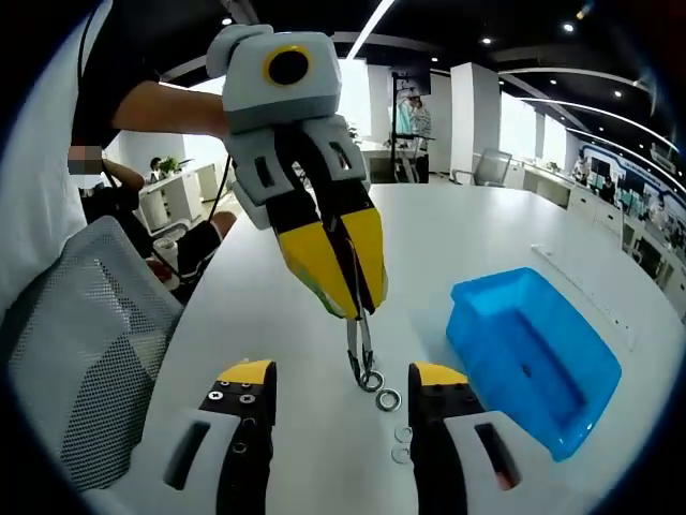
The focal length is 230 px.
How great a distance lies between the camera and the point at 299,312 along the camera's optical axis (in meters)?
0.227

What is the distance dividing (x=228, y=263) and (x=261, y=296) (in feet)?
0.360

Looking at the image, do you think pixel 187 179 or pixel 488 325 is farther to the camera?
pixel 187 179

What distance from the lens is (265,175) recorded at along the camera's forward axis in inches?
4.39

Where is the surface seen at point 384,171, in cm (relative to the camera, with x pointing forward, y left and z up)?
(251.9, -47.5, 109.0)

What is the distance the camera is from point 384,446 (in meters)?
0.112

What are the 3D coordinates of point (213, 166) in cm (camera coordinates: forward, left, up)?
(323.4, 227.9, 167.4)

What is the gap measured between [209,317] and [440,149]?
4.712 meters

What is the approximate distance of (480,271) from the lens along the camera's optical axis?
10.70 inches

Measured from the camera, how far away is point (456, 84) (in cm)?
284.7

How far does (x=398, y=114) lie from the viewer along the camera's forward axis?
1535 mm

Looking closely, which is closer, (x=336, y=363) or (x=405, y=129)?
(x=336, y=363)

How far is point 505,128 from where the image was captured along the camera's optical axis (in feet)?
10.232

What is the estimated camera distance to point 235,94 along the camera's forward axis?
93mm

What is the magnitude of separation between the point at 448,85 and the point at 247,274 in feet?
16.512

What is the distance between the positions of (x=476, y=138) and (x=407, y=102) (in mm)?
2648

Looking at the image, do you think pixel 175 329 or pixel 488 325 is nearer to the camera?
pixel 488 325
